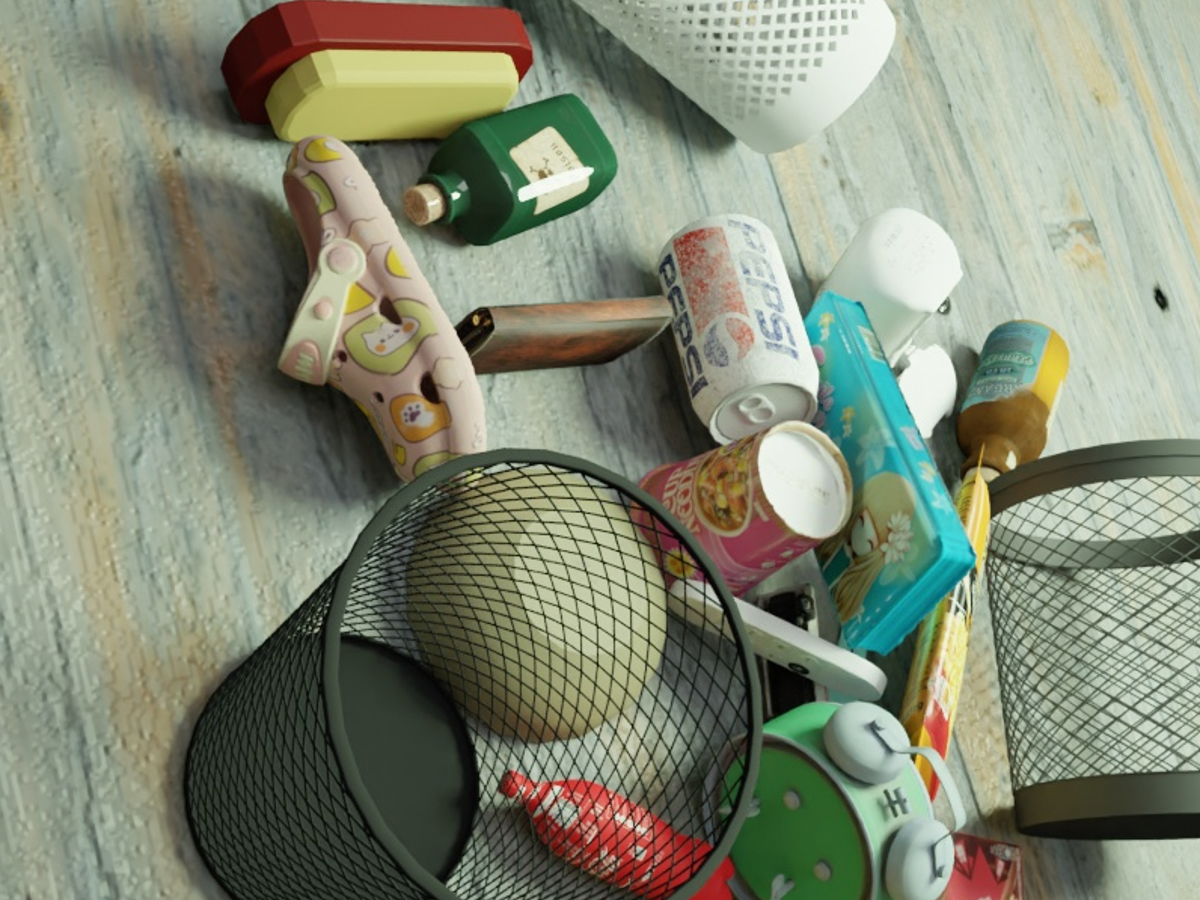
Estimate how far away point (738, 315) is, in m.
0.814
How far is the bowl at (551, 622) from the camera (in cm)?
74.1
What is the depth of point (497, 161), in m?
0.772
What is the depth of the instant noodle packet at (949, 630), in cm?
85.8
